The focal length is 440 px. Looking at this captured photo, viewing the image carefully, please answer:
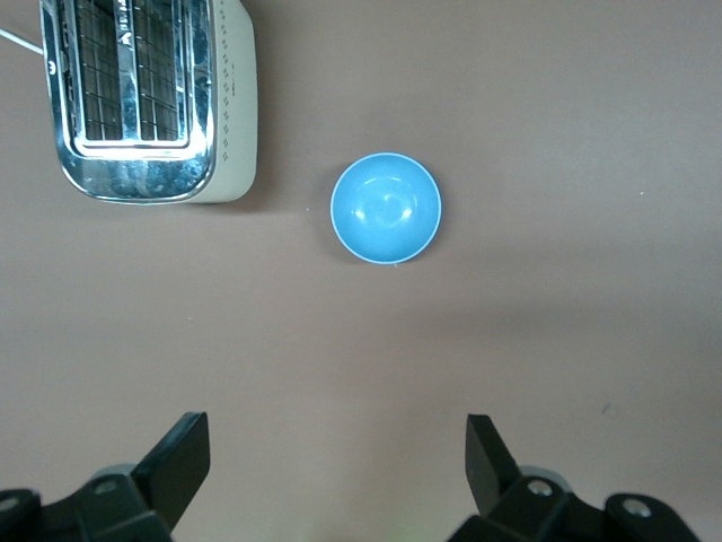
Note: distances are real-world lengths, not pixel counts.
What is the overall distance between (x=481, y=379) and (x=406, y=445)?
138 mm

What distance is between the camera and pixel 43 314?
0.593 m

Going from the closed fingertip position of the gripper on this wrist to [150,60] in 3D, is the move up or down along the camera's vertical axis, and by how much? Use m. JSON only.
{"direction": "up", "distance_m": 0.264}

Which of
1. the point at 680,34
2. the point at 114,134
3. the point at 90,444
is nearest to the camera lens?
the point at 114,134

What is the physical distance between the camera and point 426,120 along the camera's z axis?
21.74 inches

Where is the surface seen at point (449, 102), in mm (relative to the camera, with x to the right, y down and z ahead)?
(107, -218, 548)

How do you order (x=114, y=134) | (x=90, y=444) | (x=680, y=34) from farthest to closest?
(x=90, y=444), (x=680, y=34), (x=114, y=134)

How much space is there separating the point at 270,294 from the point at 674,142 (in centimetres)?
55.2

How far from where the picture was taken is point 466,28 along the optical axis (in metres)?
0.536

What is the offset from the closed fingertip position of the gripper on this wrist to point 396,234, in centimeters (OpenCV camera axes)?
(5.1, -11.5, 39.1)

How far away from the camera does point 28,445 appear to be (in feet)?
2.027

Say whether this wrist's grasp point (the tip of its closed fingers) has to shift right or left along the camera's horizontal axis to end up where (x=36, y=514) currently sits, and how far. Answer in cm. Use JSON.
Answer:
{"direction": "left", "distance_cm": 6.5}

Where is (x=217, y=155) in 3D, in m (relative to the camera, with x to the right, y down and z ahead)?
(-0.137, -0.112, 0.405)

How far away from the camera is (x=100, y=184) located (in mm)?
401

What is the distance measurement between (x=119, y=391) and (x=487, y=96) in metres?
0.631

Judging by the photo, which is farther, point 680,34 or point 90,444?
point 90,444

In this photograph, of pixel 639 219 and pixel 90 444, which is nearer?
pixel 639 219

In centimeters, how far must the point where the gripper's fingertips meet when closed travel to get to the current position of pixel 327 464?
49.3

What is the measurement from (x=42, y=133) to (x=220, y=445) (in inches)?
18.81

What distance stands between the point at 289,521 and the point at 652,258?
0.616m

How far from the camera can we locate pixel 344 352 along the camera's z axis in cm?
59.0

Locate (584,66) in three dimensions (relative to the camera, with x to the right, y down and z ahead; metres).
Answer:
(0.274, -0.260, 0.538)

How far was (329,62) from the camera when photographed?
1.786ft

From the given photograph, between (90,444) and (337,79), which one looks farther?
(90,444)

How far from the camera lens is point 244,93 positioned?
476 mm

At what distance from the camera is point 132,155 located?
0.396 metres

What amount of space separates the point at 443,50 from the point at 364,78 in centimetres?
10.4
